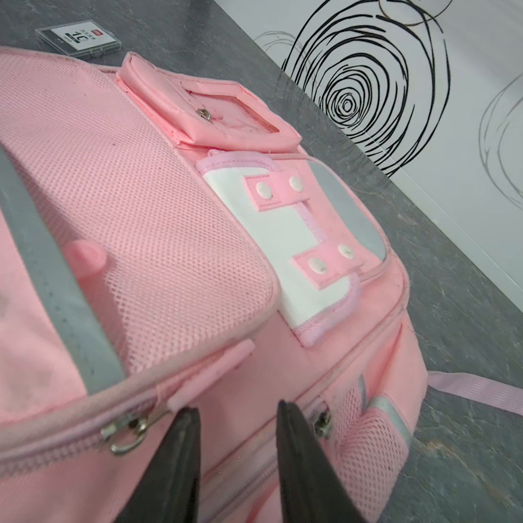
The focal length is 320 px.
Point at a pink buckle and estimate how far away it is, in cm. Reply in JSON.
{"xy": [327, 261], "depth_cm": 19.9}
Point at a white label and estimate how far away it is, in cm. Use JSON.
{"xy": [84, 35], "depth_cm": 41.6}
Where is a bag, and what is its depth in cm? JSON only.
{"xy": [81, 248], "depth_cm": 11.9}
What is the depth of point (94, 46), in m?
0.411
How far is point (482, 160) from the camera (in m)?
0.470
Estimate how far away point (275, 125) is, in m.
0.315
